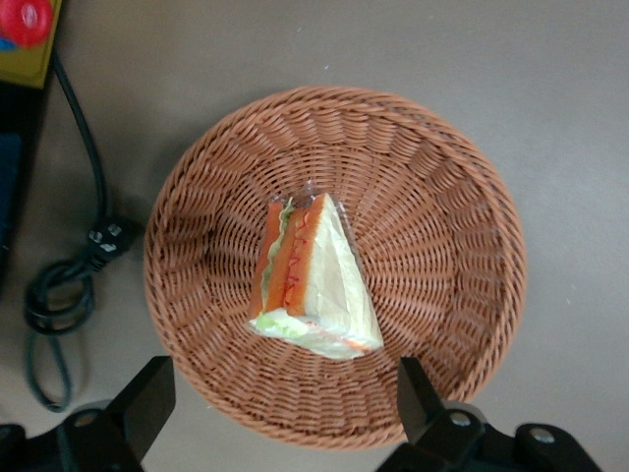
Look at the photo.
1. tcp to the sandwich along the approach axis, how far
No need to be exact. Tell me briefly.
The sandwich: 6 cm.
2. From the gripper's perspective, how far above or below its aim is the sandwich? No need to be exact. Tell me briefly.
Move 1 cm up.
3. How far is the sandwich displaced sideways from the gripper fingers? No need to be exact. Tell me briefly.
Something like 1 cm right.
